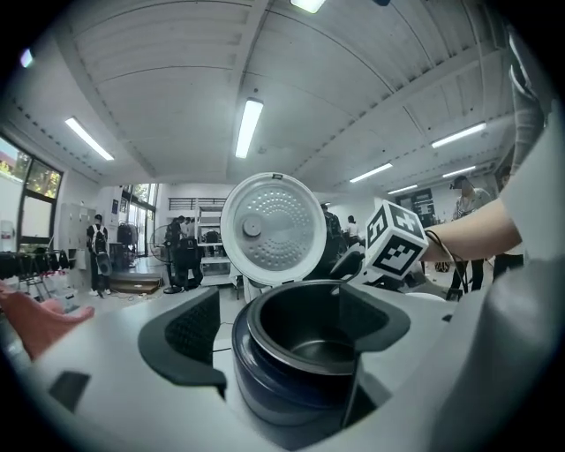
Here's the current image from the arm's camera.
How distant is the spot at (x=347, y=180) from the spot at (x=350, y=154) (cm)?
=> I get 163.9 centimetres.
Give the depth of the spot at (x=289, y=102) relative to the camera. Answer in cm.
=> Maybe 143.7 centimetres.
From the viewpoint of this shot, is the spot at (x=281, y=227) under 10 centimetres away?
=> No
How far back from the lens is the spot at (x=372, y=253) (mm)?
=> Depth: 155 millimetres.
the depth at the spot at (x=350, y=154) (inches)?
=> 107.8 inches, roughly.
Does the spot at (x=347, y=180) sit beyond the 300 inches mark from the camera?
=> No
